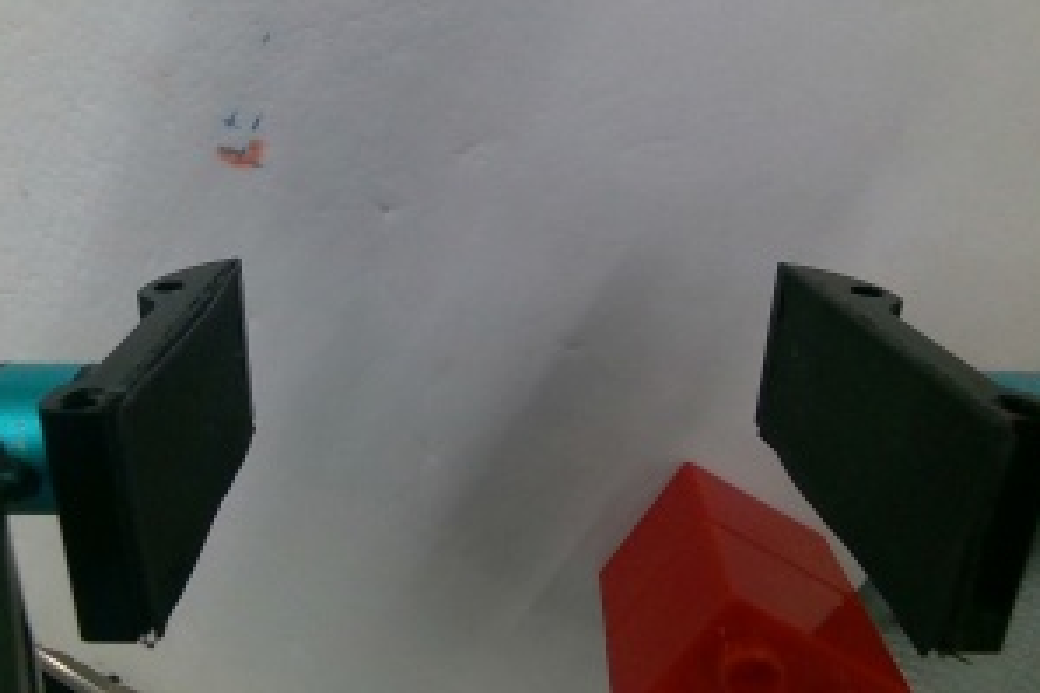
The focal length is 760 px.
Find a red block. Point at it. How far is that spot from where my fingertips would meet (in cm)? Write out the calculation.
Where the fingertips would meet: at (495, 323), depth ≈ 11.4 cm
Red block: at (740, 596), depth ≈ 10.9 cm
Ahead = object depth − fingertip depth = 10.9 − 11.4 = -0.5 cm
Right of the fingertips ≈ 3.5 cm
Down from the fingertips ≈ 3.9 cm
Distance = √(ahead² + right² + down²) = √((-0.5)² + 3.5² + 3.9²) = 5.3 cm
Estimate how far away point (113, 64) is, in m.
0.140
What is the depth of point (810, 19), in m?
0.121
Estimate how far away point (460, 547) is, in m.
0.155
